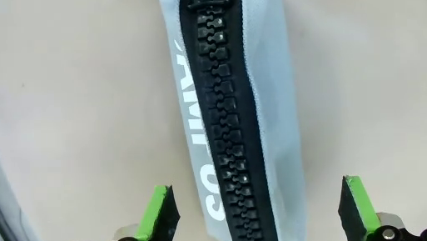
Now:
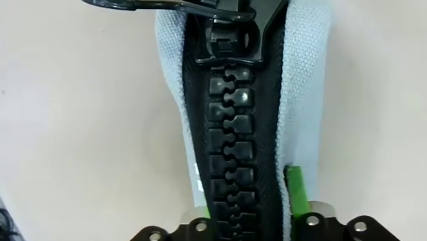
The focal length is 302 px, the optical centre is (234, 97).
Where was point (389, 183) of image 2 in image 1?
[355, 135]
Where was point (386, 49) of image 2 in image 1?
[331, 19]
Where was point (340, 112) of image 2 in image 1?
[301, 73]
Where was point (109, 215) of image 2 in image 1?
[114, 189]
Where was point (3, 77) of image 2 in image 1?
[22, 73]
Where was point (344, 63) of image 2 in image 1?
[297, 33]
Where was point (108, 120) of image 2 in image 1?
[114, 98]
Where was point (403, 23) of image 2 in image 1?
out of view
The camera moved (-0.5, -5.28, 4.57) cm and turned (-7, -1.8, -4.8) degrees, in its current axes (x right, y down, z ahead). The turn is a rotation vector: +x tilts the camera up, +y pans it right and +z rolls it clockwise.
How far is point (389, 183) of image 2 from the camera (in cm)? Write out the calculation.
In image 1: (355, 135)
Lens distortion: too large to triangulate
Depth by eye ≈ 19.9 cm
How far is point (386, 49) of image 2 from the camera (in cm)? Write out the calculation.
In image 1: (331, 19)
Lens distortion: too large to triangulate
Depth by eye ≈ 17.2 cm
